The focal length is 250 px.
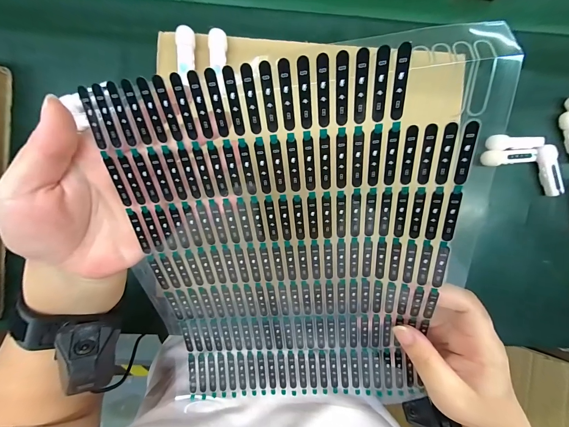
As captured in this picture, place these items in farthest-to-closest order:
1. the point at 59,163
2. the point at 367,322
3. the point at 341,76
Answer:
the point at 367,322, the point at 59,163, the point at 341,76

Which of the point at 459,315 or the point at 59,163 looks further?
the point at 459,315

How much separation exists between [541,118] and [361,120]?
386 millimetres

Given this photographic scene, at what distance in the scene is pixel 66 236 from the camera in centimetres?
15.4

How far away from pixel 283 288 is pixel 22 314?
18.6 cm

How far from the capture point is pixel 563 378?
0.422 meters

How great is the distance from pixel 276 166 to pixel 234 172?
26mm

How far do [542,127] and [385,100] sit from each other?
1.239 feet

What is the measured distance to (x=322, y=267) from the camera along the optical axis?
18.4cm

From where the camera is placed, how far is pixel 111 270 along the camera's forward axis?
0.180m

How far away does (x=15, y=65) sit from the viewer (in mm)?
297

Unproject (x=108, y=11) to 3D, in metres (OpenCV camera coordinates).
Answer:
(-0.198, -0.228, 0.284)

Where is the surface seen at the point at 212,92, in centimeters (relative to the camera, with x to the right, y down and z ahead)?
(-3.6, -6.1, 12.7)

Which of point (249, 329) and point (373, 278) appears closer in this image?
point (373, 278)

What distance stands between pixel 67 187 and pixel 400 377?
27.9cm

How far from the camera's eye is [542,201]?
0.327 m

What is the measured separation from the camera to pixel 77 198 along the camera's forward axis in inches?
5.93

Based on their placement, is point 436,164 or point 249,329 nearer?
point 436,164

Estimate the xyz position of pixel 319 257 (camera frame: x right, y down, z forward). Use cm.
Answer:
(2.5, 3.1, 17.9)

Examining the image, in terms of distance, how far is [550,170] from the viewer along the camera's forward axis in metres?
0.314

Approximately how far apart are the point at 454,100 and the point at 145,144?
0.543ft

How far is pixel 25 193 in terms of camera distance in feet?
0.438

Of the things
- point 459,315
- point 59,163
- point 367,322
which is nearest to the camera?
point 59,163
